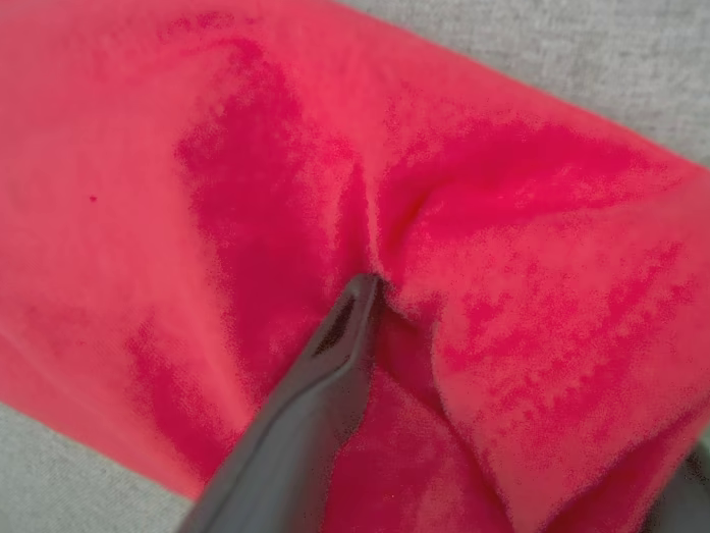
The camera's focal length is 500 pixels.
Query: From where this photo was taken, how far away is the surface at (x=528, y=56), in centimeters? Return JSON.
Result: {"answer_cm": 9.0}
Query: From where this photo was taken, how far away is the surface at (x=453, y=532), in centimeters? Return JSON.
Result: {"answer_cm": 9.9}
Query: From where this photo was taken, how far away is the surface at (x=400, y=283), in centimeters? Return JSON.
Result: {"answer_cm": 9.9}
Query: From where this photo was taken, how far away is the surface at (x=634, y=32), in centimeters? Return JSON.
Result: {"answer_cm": 8.0}
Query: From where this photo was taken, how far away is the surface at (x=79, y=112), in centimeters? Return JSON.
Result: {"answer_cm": 14.6}
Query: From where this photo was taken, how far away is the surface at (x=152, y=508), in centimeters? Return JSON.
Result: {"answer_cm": 15.1}
